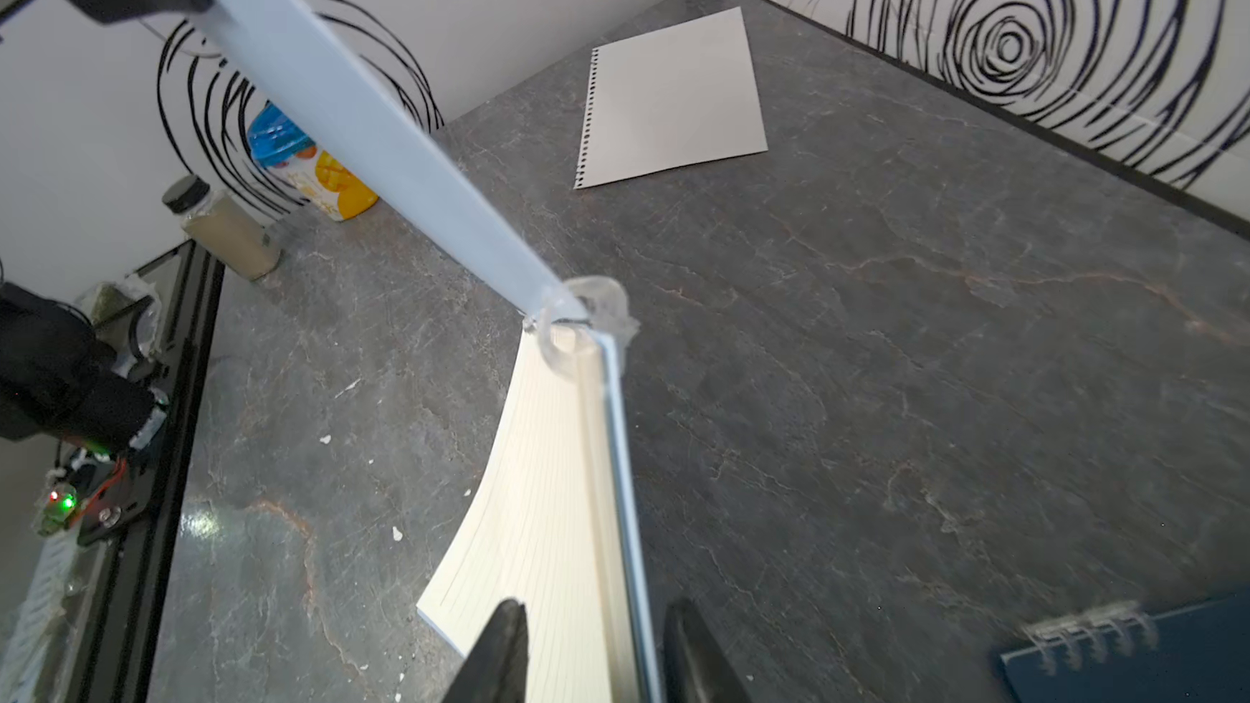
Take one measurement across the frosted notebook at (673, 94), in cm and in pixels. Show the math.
Physical size ≈ 17.5 cm
Edge pixels: (585, 113), (754, 78)
Size in pixels = sqrt((754 - 585)^2 + (113 - 78)^2) = 173 px
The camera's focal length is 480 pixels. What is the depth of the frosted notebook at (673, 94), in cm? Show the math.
Depth = focal length * physical size / size in pixels = 480 * 17.5 / 173 = 48.6 cm
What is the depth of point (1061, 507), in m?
0.224
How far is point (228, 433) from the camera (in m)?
0.427
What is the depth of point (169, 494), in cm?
40.6
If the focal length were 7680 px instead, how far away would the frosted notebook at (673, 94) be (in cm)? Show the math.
Depth = focal length * physical size / size in pixels = 7680 * 17.5 / 173 = 776.9 cm
